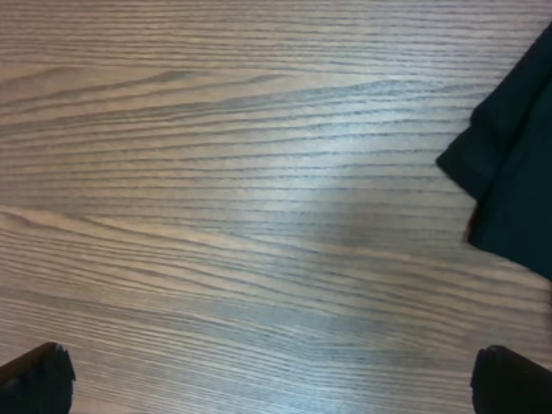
Operator: Find the distance between the spot at pixel (286, 21) and the spot at pixel (466, 45).
A. 8.9 in
B. 16.5 in
C. 4.8 in
D. 2.6 in
Robot: C. 4.8 in
Operator: The spot at pixel (159, 315) vs the spot at pixel (466, 45): is the first one farther from the camera?
A. Yes
B. No
Robot: A. Yes
Operator: Find the distance between the spot at pixel (286, 21) and the camera.
A. 21.5 in
B. 12.0 in
C. 38.5 in
Robot: B. 12.0 in
